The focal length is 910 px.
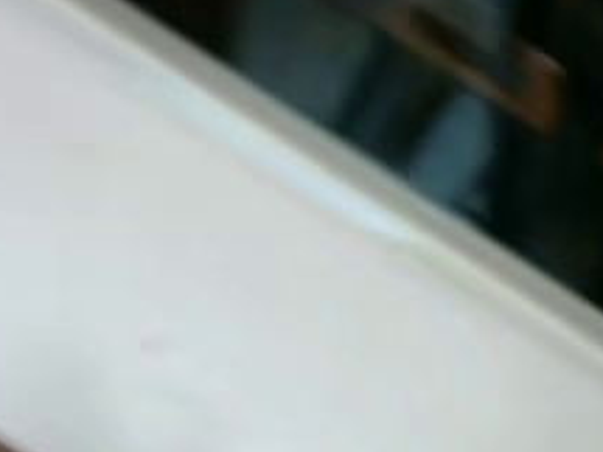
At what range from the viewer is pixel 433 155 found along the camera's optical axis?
0.713 m

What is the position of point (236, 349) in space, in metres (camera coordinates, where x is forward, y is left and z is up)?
(0.734, 0.047, -0.097)

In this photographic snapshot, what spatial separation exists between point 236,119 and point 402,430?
26.4cm

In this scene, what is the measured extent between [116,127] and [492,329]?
0.310m

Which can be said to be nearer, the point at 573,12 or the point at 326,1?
the point at 573,12

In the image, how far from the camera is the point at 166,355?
0.759 metres

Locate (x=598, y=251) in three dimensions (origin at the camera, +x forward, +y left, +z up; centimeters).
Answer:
(67.9, -22.9, -1.8)

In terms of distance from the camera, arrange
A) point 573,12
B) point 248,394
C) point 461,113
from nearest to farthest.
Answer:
point 573,12 < point 461,113 < point 248,394

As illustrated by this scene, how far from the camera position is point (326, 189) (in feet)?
2.192

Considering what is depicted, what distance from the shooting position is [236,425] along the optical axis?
2.482 ft

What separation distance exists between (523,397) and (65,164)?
38.2cm

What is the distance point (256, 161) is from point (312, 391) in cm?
18.3

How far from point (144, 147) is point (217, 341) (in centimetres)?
15.6

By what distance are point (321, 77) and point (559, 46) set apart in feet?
0.615

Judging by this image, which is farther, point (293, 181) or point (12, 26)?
point (12, 26)

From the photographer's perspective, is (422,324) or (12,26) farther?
(12,26)

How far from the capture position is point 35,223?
763 millimetres

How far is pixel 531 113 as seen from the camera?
67.5cm

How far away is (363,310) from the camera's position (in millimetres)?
683

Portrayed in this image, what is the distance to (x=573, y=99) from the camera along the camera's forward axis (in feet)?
2.169

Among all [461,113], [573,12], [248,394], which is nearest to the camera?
[573,12]

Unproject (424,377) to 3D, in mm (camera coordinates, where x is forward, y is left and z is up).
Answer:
(681, -93, -114)

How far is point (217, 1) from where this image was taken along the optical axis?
749 millimetres
